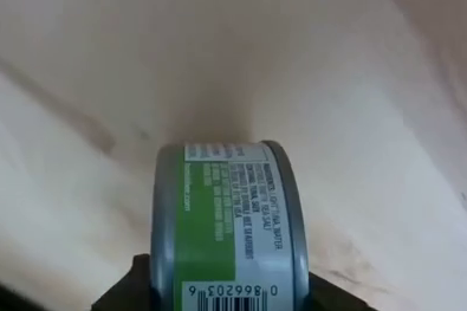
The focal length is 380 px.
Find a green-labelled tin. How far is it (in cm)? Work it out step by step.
Position in the image: (229, 253)
Edge pixels: (154, 284), (306, 280)
Size in the image = sqrt((306 - 154)^2 + (284 - 280)^2) = 152 px
True size ≈ 3.3 cm
Depth = focal length * true size / size in the image = 380 * 3.3 / 152 = 8.2 cm
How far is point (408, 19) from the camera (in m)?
0.121
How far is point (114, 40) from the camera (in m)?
0.125
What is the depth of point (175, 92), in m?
0.135
